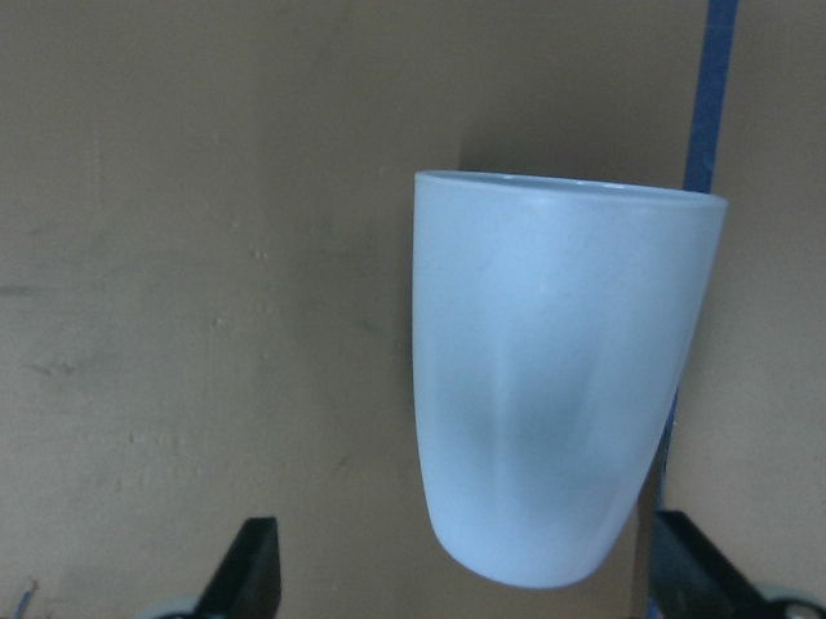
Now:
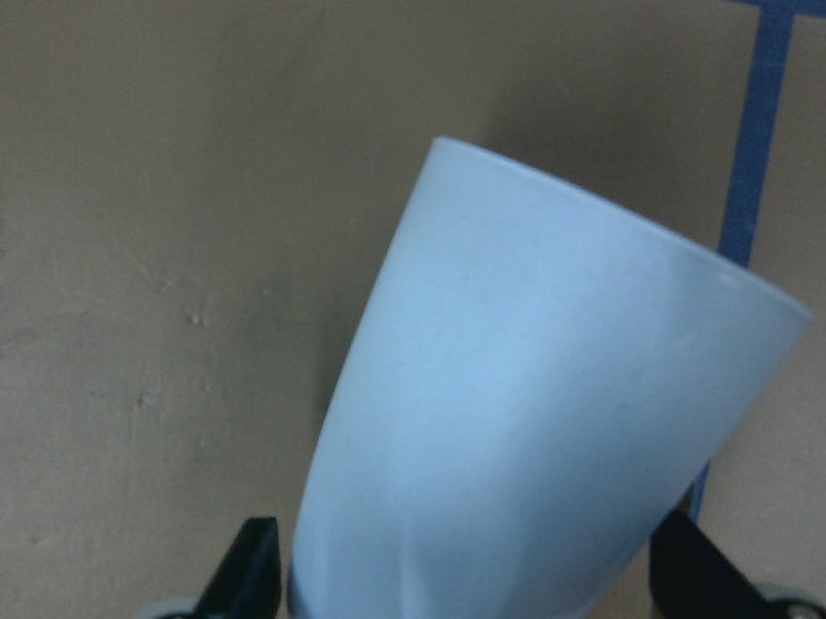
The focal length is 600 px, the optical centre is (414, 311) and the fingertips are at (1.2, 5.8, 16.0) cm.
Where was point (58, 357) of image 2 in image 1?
[148, 287]
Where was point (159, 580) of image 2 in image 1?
[233, 470]
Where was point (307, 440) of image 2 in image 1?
[351, 352]
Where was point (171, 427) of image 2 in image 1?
[239, 343]
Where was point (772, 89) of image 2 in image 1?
[723, 49]
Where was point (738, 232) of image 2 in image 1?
[699, 171]
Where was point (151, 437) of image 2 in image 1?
[224, 352]
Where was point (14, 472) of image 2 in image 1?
[114, 382]
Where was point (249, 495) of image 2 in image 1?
[304, 399]
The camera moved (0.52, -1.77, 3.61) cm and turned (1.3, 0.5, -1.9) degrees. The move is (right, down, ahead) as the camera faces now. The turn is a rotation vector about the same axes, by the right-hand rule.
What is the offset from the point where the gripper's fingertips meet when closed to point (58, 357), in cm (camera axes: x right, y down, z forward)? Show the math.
Same point in image 1: (148, 287)
Lens distortion: small
Without the rotation = (148, 287) rotated by (-1.3, -0.5, 1.9) degrees = (143, 292)
Parallax in x = 143 − 58 = 85 px
Pixels from centre = 143 − 414 = -271 px
Depth = (focal length × move right − pixels from centre × move ahead) / parallax = (600 × 0.52 − (-271) × 3.61) / 85 = (312 − (-978.31)) / 85 = 1290.31 / 85 = 15.2 cm
Right of the camera = (x − centre x) × depth / focal length = (58 − 414) × 15.2 / 600 = -9.0 cm
Down from the camera = (y − centre y) × depth / focal length = (357 − 311) × 15.2 / 600 = 1.2 cm
Offset = (right, down, depth) − fingertips = (-9.0, 1.2, 15.2) − (1.2, 5.8, 16.0) = (-10.2, -4.6, -0.8) cm
Is that point where the fingertips would close? no
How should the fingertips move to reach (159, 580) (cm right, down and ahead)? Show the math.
Same point in image 1: (233, 470)
Lens distortion: small
Without the rotation = (233, 470) rotated by (-1.3, -0.5, 1.9) degrees = (221, 479)
Parallax in y = 479 − 580 = -101 px
Pixels from centre = 479 − 311 = 168 px
Depth = (focal length × move down − pixels from centre × move ahead) / parallax = (600 × (-1.77) − 168 × 3.61) / (-101) = (-1062 − 606.48) / (-101) = -1668.48 / (-101) = 16.5 cm
Right of the camera = (x − centre x) × depth / focal length = (159 − 414) × 16.5 / 600 = -7.0 cm
Down from the camera = (y − centre y) × depth / focal length = (580 − 311) × 16.5 / 600 = 7.4 cm
Offset = (right, down, depth) − fingertips = (-7.0, 7.4, 16.5) − (1.2, 5.8, 16.0) = (-8.2, 1.6, 0.5) cm
Is that point where the fingertips would close? no
